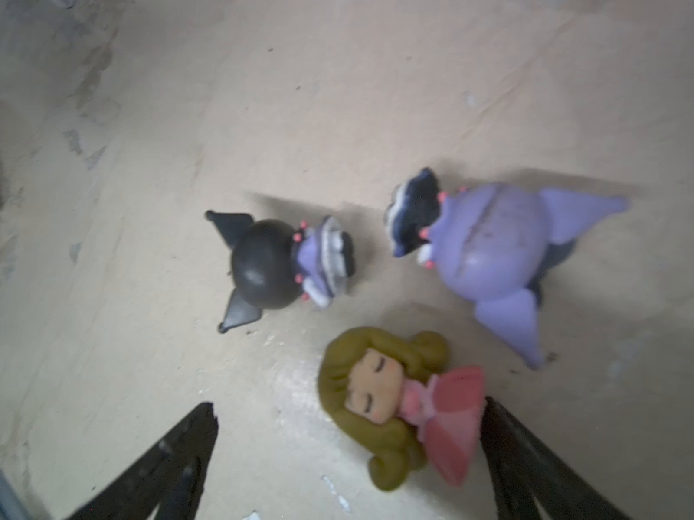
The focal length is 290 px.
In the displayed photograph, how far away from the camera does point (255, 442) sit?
0.481ft

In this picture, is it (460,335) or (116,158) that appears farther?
(116,158)

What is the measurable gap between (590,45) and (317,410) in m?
0.177

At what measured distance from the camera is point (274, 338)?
0.149 meters

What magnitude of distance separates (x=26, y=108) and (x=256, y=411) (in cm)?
38.5

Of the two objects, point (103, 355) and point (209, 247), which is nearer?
point (209, 247)

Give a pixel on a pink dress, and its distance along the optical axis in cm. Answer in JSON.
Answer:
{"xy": [454, 418], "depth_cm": 8.5}

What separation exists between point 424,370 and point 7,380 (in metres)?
0.353

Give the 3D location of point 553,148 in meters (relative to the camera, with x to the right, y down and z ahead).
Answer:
(0.077, -0.039, 0.109)

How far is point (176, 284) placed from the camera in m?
0.182

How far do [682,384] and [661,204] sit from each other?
5.3 cm

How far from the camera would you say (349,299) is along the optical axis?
5.37 inches

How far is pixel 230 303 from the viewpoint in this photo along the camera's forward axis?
0.447 feet

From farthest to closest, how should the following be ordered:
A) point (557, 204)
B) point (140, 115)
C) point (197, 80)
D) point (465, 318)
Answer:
point (140, 115), point (197, 80), point (465, 318), point (557, 204)

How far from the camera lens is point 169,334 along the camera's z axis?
0.587 ft

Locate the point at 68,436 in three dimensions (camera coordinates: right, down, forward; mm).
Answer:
(-196, 116, 208)

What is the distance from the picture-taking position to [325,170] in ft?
0.485

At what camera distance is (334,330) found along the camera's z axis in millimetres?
138
